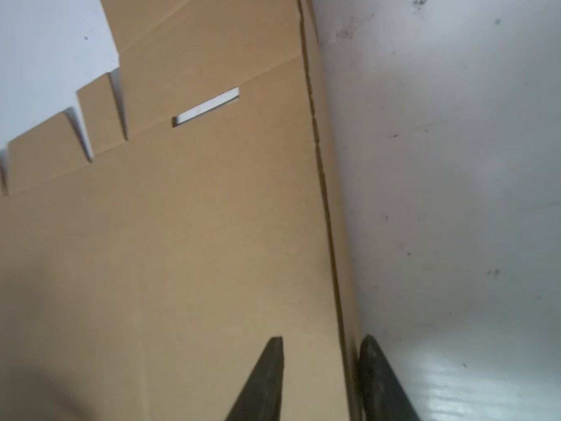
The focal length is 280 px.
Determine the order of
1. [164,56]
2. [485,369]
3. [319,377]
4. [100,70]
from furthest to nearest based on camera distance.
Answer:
[100,70]
[164,56]
[319,377]
[485,369]

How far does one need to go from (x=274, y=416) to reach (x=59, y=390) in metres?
0.276

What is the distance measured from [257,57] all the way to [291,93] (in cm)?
2.8

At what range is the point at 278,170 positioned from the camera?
0.449 feet

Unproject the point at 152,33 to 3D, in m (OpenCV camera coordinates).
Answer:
(-0.080, -0.106, 0.187)

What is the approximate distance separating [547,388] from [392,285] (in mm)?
60

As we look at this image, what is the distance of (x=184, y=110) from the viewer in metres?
0.172

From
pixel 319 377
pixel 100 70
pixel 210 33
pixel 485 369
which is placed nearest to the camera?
pixel 485 369

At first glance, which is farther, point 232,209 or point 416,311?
point 232,209

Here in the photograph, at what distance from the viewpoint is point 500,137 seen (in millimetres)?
93

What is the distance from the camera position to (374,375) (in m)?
0.074

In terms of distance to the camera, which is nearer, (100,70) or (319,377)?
(319,377)

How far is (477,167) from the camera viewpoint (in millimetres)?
97

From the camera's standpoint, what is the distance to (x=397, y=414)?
0.063 meters

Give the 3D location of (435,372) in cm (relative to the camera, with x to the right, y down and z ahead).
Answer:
(6.4, 6.2, 11.1)

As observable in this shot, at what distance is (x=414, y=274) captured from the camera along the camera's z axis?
0.113 metres

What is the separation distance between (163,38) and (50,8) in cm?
18.4

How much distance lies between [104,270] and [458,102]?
9.61 inches

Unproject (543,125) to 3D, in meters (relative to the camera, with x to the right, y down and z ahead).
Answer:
(0.093, -0.028, 0.085)

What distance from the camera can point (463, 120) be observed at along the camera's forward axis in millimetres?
99

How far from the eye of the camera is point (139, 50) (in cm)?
19.5

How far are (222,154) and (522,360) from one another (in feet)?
0.509

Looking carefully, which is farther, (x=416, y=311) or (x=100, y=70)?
(x=100, y=70)
